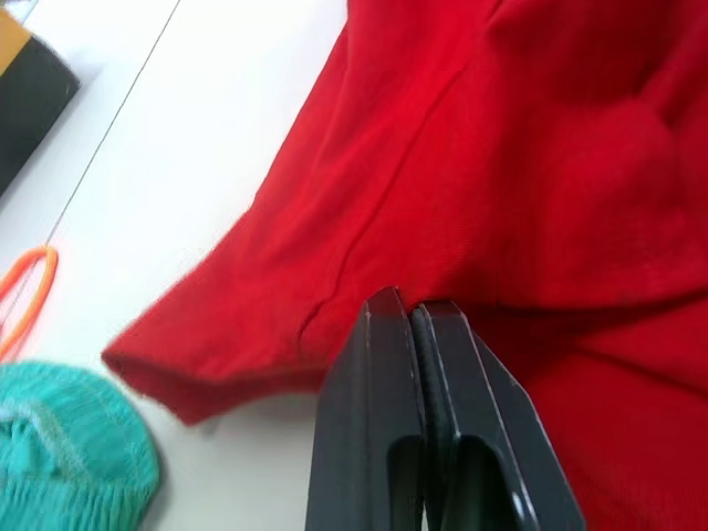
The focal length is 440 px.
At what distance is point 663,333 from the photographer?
9.1 centimetres

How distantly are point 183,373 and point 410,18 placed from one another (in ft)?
0.44

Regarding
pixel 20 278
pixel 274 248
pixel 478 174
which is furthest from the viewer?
pixel 20 278

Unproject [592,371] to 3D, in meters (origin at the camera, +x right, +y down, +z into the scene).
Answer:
(0.053, 0.023, 0.096)

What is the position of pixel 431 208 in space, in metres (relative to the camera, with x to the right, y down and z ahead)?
(0.017, -0.012, 0.095)

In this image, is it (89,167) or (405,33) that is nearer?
(405,33)

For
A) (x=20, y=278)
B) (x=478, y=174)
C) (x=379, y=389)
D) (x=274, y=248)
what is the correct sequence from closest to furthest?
(x=379, y=389) → (x=478, y=174) → (x=274, y=248) → (x=20, y=278)

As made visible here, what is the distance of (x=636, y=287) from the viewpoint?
92mm

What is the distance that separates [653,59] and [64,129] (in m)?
0.36

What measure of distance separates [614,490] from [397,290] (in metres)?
0.06

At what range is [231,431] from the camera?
15.0 cm

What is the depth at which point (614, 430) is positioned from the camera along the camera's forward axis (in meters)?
0.09

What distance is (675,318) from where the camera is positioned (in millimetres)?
91

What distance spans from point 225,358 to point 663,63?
0.14 metres

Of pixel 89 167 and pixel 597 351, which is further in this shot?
pixel 89 167

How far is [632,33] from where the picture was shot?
0.339ft

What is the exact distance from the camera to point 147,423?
16.8cm

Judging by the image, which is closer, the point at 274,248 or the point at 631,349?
the point at 631,349

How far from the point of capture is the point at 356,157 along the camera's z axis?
13.0 cm

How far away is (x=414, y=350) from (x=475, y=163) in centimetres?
4.5

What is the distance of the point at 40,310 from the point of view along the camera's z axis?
23.5 cm

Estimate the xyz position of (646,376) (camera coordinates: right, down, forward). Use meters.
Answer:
(0.063, 0.024, 0.093)

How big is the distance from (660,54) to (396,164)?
0.07m
